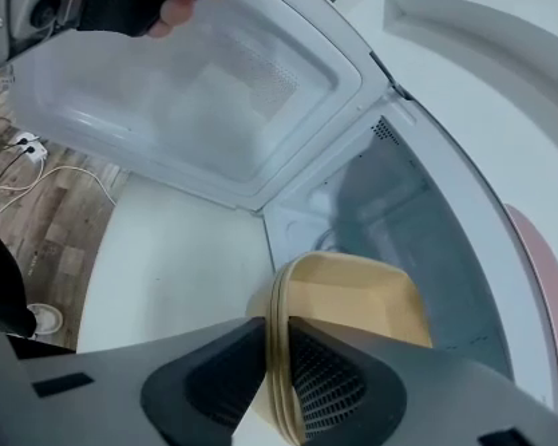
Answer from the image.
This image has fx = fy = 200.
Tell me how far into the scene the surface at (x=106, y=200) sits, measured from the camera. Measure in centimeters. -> Approx. 79.4 cm
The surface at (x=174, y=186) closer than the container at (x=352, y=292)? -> No
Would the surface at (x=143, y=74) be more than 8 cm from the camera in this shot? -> Yes
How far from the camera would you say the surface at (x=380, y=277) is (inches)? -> Approx. 6.7 in
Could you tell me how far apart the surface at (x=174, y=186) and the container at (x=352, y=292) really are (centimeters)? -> Approx. 23.5 cm
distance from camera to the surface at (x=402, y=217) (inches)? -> Approx. 15.4 in
